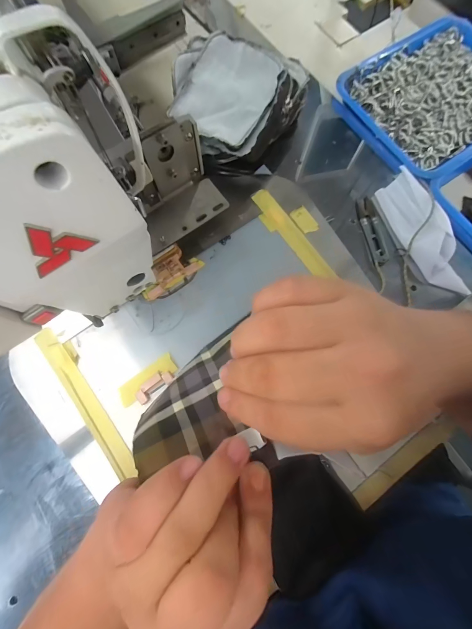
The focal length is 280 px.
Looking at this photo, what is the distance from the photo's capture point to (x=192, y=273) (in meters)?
0.374

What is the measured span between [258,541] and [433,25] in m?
0.752

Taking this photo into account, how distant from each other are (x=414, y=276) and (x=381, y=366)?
325 millimetres

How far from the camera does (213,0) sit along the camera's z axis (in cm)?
49.5

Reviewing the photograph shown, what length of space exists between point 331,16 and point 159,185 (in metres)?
0.514

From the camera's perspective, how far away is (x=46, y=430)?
0.327 metres

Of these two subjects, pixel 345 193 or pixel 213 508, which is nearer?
pixel 213 508

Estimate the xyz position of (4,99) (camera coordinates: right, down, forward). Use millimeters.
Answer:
(-94, -88, 115)

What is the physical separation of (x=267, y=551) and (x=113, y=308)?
0.225 meters

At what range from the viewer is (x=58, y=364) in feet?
1.121

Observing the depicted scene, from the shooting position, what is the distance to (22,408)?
0.333 m

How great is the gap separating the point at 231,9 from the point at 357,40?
228 mm

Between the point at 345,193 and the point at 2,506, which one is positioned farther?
the point at 345,193

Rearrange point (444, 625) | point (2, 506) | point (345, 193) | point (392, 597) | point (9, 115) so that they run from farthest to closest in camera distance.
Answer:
point (345, 193)
point (2, 506)
point (392, 597)
point (444, 625)
point (9, 115)

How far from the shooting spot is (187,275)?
1.220ft

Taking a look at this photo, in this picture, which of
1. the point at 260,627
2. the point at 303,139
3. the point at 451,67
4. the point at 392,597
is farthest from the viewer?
the point at 303,139

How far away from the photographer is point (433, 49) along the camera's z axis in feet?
1.512

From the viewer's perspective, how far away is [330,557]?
28.8cm

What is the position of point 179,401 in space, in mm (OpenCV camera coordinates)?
(-36, 55, 180)

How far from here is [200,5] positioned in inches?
19.68

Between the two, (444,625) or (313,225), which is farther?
(313,225)

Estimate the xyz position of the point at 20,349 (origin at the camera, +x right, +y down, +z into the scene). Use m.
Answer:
(-0.260, 0.042, 0.342)

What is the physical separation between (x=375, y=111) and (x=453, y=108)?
0.111m
